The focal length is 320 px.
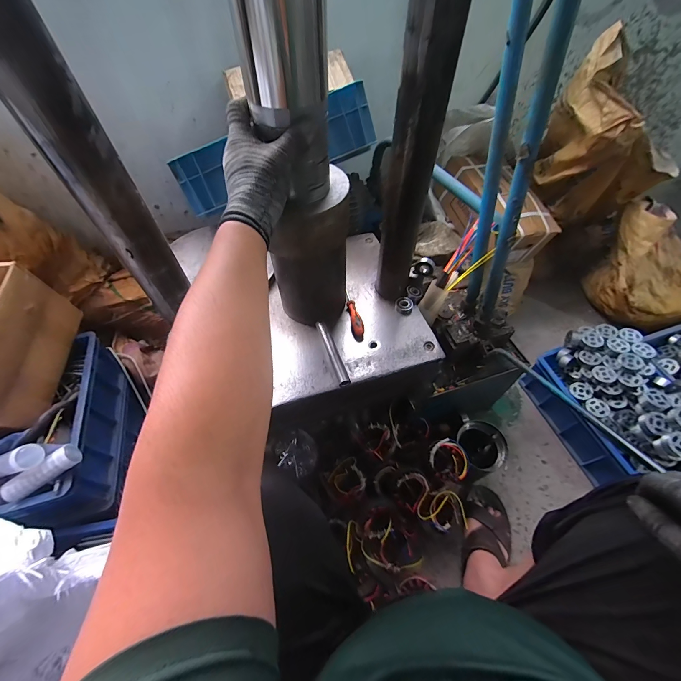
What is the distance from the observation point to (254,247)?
12.77 inches

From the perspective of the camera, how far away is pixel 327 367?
56.8cm

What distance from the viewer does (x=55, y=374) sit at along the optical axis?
74.1 centimetres

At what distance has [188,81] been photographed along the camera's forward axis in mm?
786

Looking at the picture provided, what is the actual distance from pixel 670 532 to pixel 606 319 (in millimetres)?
1169

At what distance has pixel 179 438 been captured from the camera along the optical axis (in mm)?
193

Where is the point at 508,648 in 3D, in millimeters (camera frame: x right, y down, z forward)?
(164, 301, 310)

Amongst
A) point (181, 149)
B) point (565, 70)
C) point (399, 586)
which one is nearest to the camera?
point (399, 586)

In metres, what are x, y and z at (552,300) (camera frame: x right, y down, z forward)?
(0.842, -0.159, 1.264)

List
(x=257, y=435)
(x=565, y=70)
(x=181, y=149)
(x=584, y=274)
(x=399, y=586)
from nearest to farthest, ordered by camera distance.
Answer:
(x=257, y=435) → (x=399, y=586) → (x=181, y=149) → (x=565, y=70) → (x=584, y=274)

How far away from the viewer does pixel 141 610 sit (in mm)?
155

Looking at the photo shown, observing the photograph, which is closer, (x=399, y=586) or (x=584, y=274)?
(x=399, y=586)

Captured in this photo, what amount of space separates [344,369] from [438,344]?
191 mm

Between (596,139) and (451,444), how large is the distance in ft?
2.823

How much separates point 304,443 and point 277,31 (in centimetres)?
81.3

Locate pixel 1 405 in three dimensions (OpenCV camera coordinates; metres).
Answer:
(-0.659, 0.126, 0.618)

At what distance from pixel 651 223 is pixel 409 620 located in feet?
3.690

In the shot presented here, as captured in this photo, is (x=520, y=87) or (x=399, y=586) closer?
(x=520, y=87)

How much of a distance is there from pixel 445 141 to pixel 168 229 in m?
0.926

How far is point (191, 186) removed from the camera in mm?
677

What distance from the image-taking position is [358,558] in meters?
0.742

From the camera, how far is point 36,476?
596 mm

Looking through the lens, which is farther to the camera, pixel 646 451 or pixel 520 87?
pixel 646 451
